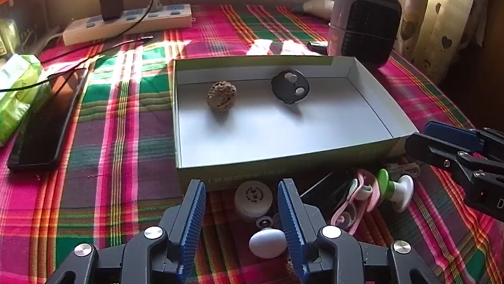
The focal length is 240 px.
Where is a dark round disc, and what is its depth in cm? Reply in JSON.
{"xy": [290, 87], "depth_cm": 26.4}
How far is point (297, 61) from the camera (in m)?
0.289
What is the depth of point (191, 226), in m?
0.085
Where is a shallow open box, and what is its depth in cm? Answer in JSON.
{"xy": [375, 101], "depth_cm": 27.2}
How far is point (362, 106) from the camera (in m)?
0.280
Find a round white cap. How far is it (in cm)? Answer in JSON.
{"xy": [253, 198], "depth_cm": 16.4}
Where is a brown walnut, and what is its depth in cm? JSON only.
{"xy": [222, 96], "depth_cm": 23.3}
